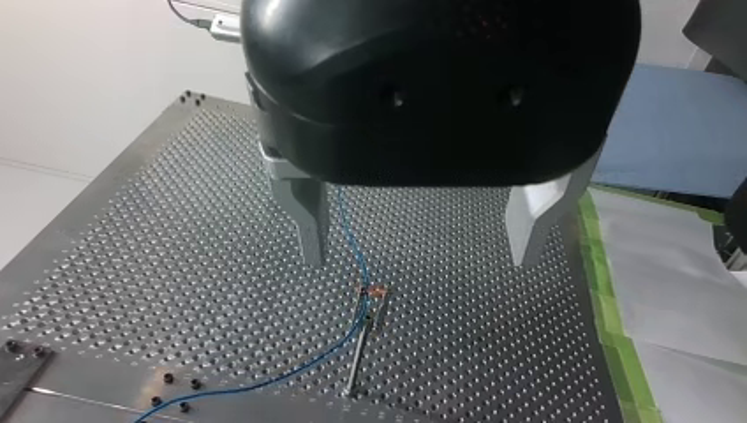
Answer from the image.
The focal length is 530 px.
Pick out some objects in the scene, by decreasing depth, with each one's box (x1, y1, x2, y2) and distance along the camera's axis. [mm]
blue board: [592, 65, 747, 197], 1252 mm
green tape: [592, 183, 724, 226], 1105 mm
white sheet: [590, 190, 747, 423], 841 mm
blue cable: [136, 187, 370, 423], 836 mm
white power adapter: [210, 14, 241, 42], 701 mm
green tape: [580, 192, 662, 423], 681 mm
thin metal rod: [344, 315, 374, 397], 611 mm

